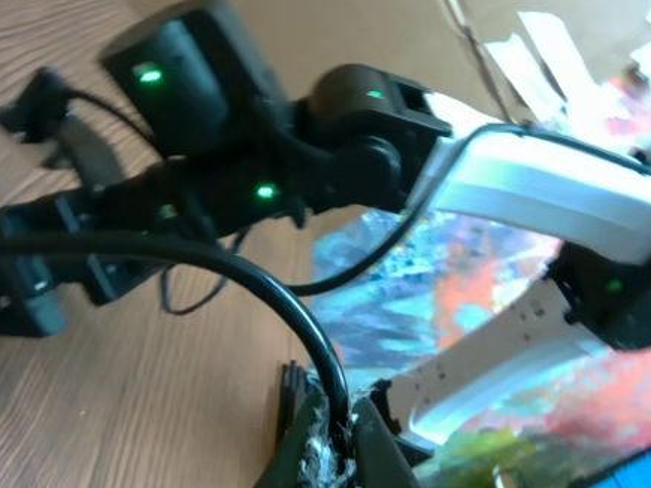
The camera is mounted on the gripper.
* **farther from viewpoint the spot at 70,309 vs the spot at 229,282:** spot at 229,282
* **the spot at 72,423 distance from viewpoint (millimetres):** 360
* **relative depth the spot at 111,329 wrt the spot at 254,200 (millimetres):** 159
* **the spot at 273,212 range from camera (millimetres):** 284
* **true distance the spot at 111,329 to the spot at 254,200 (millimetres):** 239
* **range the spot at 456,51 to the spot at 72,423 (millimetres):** 772
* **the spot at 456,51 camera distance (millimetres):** 824
